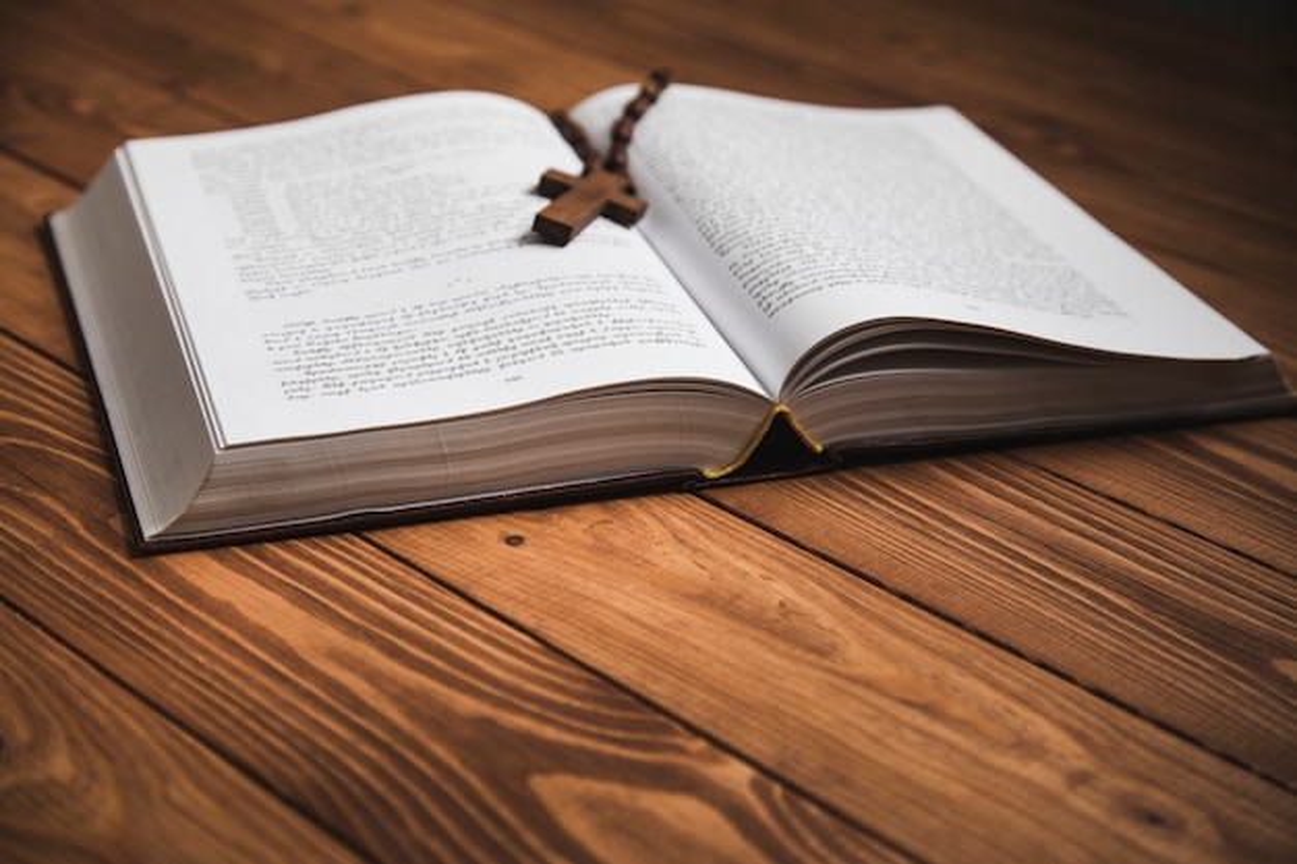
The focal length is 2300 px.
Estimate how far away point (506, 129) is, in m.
0.582
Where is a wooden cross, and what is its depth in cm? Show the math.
Location: (597, 175)
Opposite edges: (554, 243), (661, 69)
Size in the image = sqrt((661 - 554)^2 + (243 - 69)^2) = 204 px
Actual size: about 4.9 cm
Distance = focal length * actual size / size in the image = 2300 * 4.9 / 204 = 55.2 cm
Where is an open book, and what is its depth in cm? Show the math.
Location: (610, 334)
Opposite edges: (81, 324), (1242, 334)
Size in the image = sqrt((1242 - 81)^2 + (334 - 324)^2) = 1161 px
Actual size: about 26.2 cm
Distance = focal length * actual size / size in the image = 2300 * 26.2 / 1161 = 51.9 cm
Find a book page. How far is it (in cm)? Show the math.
Location: (883, 228)
Opposite edges: (579, 117), (1256, 347)
Size in the image = sqrt((1256 - 579)^2 + (347 - 117)^2) = 715 px
Actual size: about 17.3 cm
Distance = focal length * actual size / size in the image = 2300 * 17.3 / 715 = 55.7 cm
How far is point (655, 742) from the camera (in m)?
0.442
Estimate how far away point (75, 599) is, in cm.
45.9
